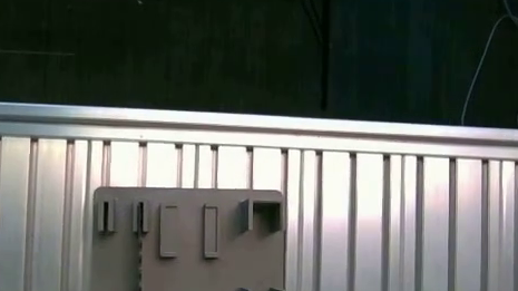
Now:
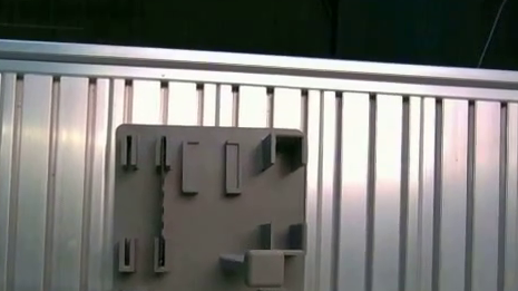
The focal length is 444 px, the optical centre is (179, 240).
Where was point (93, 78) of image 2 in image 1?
[71, 140]
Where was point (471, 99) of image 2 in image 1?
[452, 157]
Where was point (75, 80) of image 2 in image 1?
[53, 142]
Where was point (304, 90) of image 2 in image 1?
[284, 150]
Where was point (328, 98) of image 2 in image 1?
[308, 157]
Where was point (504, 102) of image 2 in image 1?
[485, 159]
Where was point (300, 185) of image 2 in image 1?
[279, 247]
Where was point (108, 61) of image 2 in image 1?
[87, 122]
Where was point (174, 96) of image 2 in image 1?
[152, 157]
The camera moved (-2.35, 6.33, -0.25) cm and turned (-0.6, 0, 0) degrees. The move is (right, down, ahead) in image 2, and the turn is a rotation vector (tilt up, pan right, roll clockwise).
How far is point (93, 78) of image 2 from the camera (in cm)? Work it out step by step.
In image 1: (71, 140)
Lens distortion: small
Corrected for the turn = (71, 140) rotated by (0.6, 0, 0) degrees = (71, 135)
Disparity in y = 135 - 78 = 57 px
Pixels from centre = 135 - 240 = -105 px
Depth = (focal length * move down - pixels from centre * move ahead) / disparity = (444 * 6.33 - (-105) * (-0.25)) / 57 = (2810.52 - 26.25) / 57 = 2784.27 / 57 = 48.8 cm
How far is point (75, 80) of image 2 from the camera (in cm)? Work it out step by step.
In image 1: (53, 142)
Lens distortion: small
Corrected for the turn = (53, 142) rotated by (0.6, 0, 0) degrees = (53, 137)
Disparity in y = 137 - 80 = 57 px
Pixels from centre = 137 - 240 = -103 px
Depth = (focal length * move down - pixels from centre * move ahead) / disparity = (444 * 6.33 - (-103) * (-0.25)) / 57 = (2810.52 - 25.75) / 57 = 2784.77 / 57 = 48.9 cm
